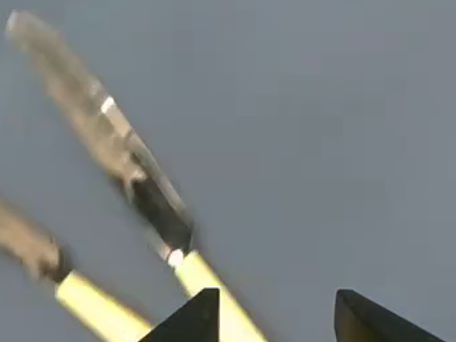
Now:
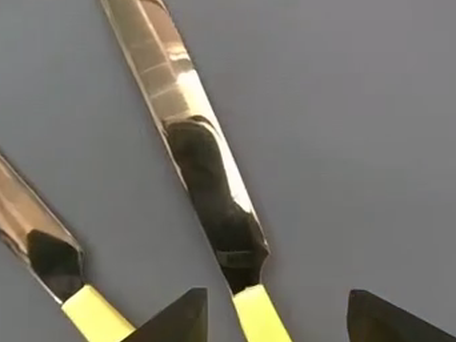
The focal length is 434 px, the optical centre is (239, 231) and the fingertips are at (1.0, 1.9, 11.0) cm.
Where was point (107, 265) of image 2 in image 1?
[81, 253]
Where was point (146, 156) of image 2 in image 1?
[89, 172]
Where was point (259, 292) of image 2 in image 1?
[195, 256]
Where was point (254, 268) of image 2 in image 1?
[188, 239]
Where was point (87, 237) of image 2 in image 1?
[63, 237]
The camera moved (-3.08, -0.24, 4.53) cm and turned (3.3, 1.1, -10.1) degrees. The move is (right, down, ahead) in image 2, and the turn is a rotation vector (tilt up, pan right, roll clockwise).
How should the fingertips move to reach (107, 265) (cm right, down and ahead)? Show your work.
Match in image 1: (81, 253)
Lens distortion: small
With the camera's turn undone = (81, 253) rotated by (-3.3, -1.1, 10.1) degrees = (67, 249)
Disparity in x = 67 - 107 = -40 px
Pixels from centre = 67 - 239 = -172 px
Depth = (focal length × move right - pixels from centre × move ahead) / disparity = (434 × (-3.08) - (-172) × 4.53) / (-40) = (-1336.72 - (-779.16)) / (-40) = -557.56 / (-40) = 13.9 cm
Right of the camera = (x - centre x) × depth / focal length = (107 - 239) × 13.9 / 434 = -4.2 cm
Down from the camera = (y - centre y) × depth / focal length = (265 - 231) × 13.9 / 434 = 1.1 cm
Offset = (right, down, depth) - fingertips = (-4.2, 1.1, 13.9) - (1.0, 1.9, 11.0) = (-5.2, -0.8, 2.9) cm
Between the fingers? no
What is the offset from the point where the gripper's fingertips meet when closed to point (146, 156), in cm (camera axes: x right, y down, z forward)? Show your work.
Match in image 1: (89, 172)
Lens distortion: small
With the camera's turn undone = (89, 172) rotated by (-3.3, -1.1, 10.1) degrees = (91, 171)
Disparity in x = 91 - 146 = -55 px
Pixels from centre = 91 - 239 = -148 px
Depth = (focal length × move right - pixels from centre × move ahead) / disparity = (434 × (-3.08) - (-148) × 4.53) / (-55) = (-1336.72 - (-670.44)) / (-55) = -666.28 / (-55) = 12.1 cm
Right of the camera = (x - centre x) × depth / focal length = (146 - 239) × 12.1 / 434 = -2.6 cm
Down from the camera = (y - centre y) × depth / focal length = (156 - 231) × 12.1 / 434 = -2.1 cm
Offset = (right, down, depth) - fingertips = (-2.6, -2.1, 12.1) - (1.0, 1.9, 11.0) = (-3.6, -4.0, 1.1) cm
Between the fingers? no
